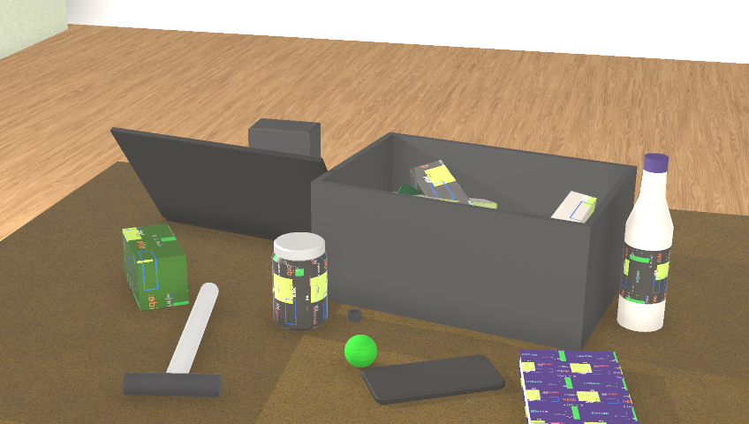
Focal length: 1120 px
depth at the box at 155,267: 150 centimeters
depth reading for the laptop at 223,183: 167 centimeters
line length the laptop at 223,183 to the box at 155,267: 22 centimeters
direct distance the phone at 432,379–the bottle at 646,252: 33 centimeters
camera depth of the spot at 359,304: 153 centimeters
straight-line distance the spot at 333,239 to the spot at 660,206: 43 centimeters
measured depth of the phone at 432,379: 133 centimeters
